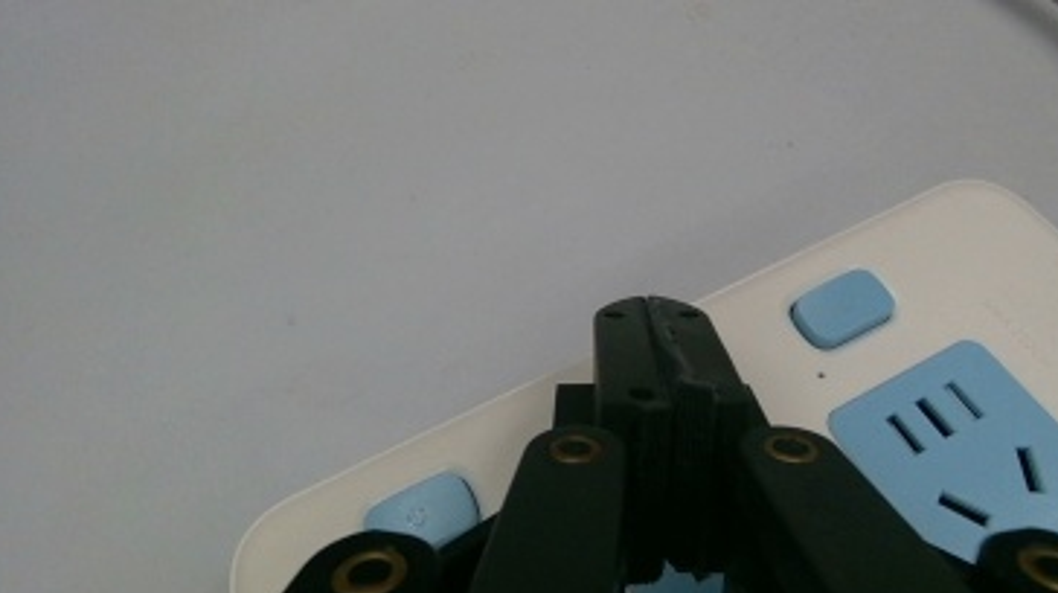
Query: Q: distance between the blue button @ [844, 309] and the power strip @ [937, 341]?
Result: 0.7 inches
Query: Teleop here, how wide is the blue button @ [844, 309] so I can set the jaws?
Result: 0.4 inches
